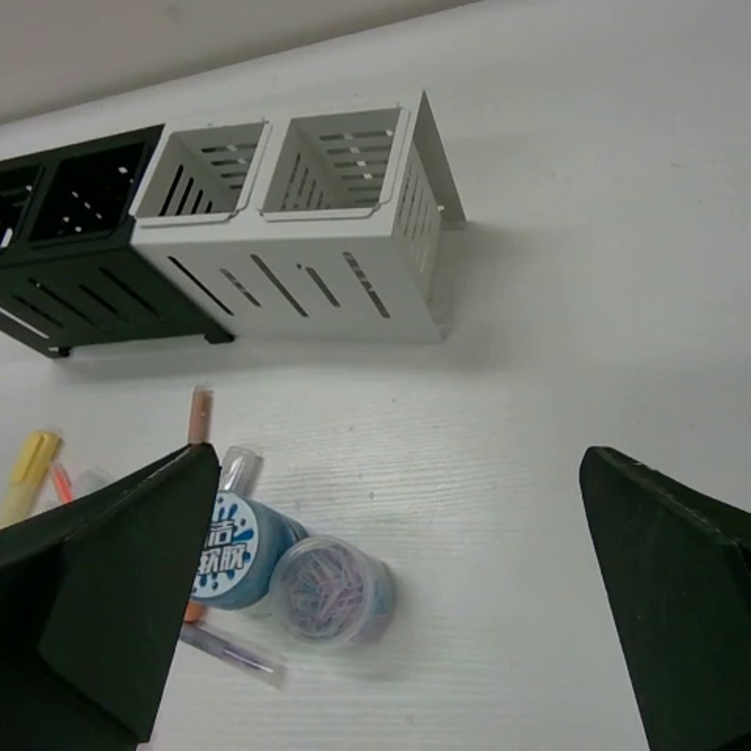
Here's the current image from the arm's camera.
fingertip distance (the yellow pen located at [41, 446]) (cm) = 44.2
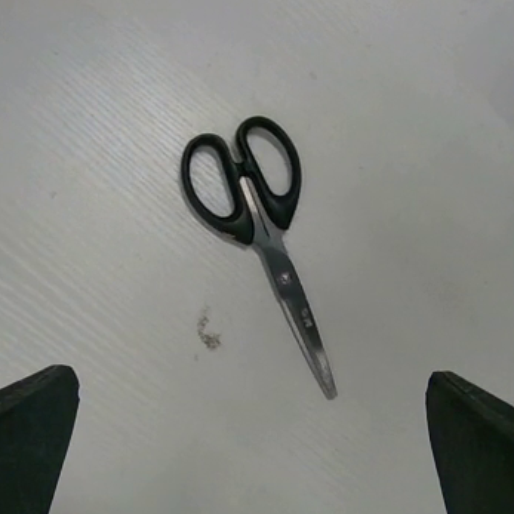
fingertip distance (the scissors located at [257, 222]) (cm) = 17.1
